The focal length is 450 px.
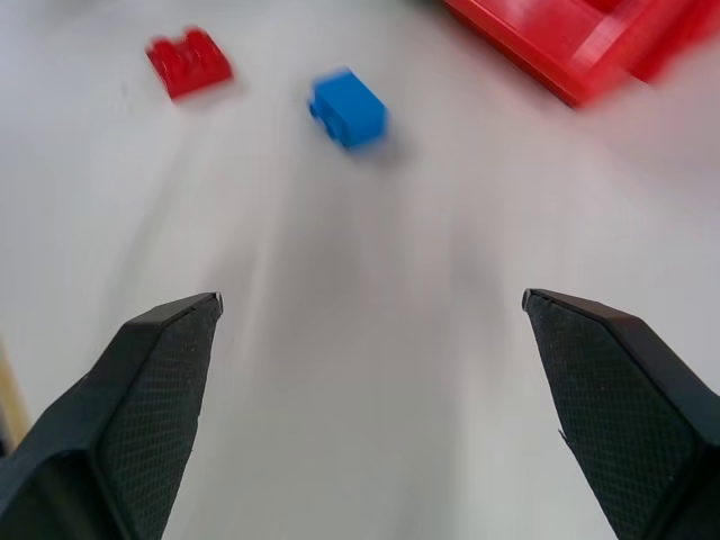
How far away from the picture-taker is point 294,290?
0.555 feet

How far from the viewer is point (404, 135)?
20.8cm

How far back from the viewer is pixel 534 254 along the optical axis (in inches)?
6.79

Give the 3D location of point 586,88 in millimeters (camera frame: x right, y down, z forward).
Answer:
(96, -74, 182)

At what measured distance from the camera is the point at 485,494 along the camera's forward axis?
0.426 ft

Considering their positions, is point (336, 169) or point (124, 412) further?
point (336, 169)

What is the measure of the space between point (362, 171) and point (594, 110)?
11.9cm

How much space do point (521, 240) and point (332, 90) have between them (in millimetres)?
103

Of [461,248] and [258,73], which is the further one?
[258,73]

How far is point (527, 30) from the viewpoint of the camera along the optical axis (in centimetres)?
19.5

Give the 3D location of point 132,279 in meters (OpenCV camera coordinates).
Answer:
(-0.087, 0.004, 0.173)

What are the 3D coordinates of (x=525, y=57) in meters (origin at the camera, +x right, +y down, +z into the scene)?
(0.077, -0.094, 0.198)

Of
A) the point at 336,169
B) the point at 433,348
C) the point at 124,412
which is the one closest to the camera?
the point at 124,412

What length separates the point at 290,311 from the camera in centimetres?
16.5

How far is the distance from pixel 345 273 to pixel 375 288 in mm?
13

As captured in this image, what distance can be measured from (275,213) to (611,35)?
15.6cm

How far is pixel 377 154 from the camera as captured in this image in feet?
0.664

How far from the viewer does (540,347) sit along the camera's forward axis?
9.7cm

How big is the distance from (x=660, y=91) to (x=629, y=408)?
8.53 inches

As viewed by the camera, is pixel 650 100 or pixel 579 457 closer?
pixel 579 457

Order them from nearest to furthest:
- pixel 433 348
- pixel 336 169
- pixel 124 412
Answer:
pixel 124 412 < pixel 433 348 < pixel 336 169

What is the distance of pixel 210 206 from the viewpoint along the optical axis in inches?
7.53

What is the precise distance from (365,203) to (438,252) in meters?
0.038
